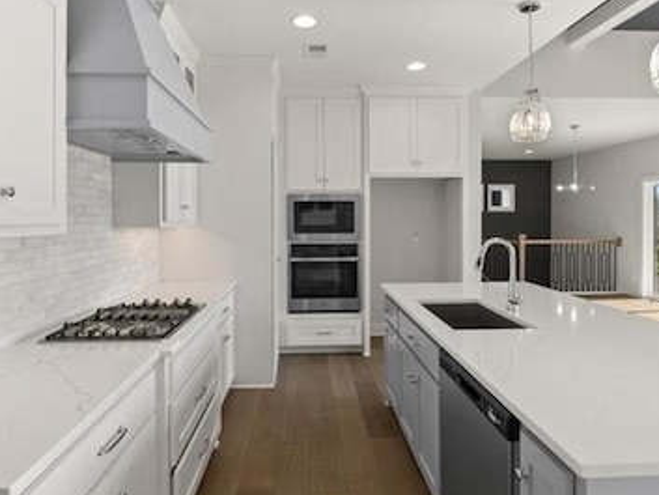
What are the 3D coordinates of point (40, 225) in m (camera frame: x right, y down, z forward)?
(-0.88, -0.07, 1.52)

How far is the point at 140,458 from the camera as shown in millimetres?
1781

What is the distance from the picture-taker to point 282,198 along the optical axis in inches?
191

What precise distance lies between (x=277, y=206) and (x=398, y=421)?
199 cm

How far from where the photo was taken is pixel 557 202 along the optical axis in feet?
33.2

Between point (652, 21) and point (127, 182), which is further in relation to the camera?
point (652, 21)

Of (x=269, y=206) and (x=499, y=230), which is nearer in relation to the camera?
(x=269, y=206)

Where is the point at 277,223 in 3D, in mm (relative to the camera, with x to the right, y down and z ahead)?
(-453, -226, 4366)

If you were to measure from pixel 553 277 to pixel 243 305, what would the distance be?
7193 millimetres

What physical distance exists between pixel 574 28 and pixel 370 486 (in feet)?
14.9

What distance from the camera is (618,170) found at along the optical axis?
8.39 meters

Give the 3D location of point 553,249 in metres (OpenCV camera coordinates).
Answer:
(4.20, 0.00, 9.45)

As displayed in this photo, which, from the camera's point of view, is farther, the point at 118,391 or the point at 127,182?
the point at 127,182

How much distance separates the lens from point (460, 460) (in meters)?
1.91

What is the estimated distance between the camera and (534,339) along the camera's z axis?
2022 millimetres

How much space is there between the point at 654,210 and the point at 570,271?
1837mm

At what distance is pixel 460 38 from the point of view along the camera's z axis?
11.2ft

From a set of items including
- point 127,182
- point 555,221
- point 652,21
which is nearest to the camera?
point 127,182

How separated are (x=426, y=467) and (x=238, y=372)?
1944 mm

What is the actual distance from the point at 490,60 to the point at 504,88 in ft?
4.11

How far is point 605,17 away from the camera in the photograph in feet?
13.7

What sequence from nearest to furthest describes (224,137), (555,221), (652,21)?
(224,137)
(652,21)
(555,221)

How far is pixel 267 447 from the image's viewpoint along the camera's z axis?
3096 millimetres
